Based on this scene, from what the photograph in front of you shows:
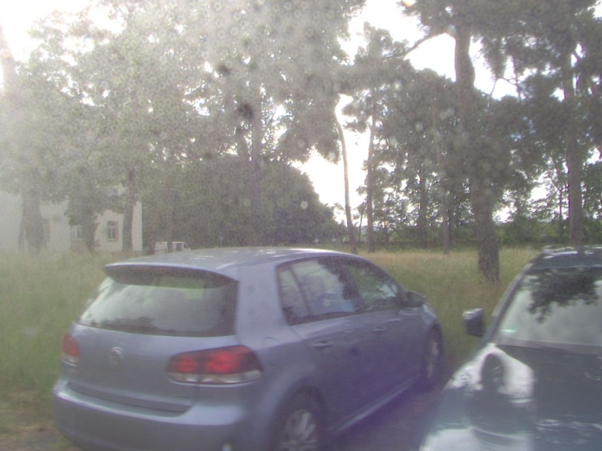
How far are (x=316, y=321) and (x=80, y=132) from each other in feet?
94.0

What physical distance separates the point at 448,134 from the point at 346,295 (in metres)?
49.0

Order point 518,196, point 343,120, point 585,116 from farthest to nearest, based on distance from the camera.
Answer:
point 585,116 → point 518,196 → point 343,120

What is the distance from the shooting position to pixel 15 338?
5.53 metres

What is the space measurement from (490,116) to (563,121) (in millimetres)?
1163

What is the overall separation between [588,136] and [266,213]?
16.3 meters

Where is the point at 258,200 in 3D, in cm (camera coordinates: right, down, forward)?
(-170, -99, 2257)

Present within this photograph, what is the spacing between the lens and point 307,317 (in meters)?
3.73

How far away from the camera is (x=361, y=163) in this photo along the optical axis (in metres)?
52.8

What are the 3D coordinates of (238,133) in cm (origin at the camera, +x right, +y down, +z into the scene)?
(-250, -353, 2219)

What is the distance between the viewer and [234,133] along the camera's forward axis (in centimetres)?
2241

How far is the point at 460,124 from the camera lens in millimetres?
12617

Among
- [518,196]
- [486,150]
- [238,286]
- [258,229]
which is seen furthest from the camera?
[258,229]

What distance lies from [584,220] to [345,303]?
19711mm

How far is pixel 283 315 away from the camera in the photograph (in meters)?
3.40

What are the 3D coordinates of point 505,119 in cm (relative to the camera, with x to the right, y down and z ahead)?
(286, -142, 771)

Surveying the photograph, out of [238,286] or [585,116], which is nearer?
[238,286]

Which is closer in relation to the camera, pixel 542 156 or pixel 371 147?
pixel 542 156

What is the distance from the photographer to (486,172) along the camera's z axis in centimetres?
769

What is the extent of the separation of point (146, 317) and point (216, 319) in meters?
0.49

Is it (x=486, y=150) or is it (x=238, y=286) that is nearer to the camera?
(x=238, y=286)

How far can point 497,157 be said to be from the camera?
24.4ft

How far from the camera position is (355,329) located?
3.98 m
